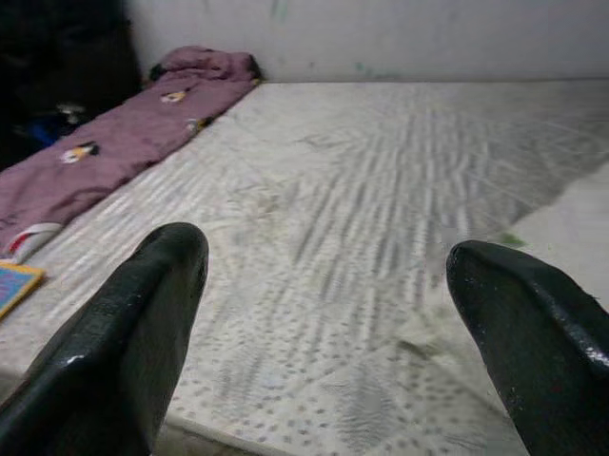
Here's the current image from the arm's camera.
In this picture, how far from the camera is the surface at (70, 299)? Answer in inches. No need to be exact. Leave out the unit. 25
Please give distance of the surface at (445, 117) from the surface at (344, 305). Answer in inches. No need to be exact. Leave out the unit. 31
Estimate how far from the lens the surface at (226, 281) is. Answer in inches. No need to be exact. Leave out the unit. 25
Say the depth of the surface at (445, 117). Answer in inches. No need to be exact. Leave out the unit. 44
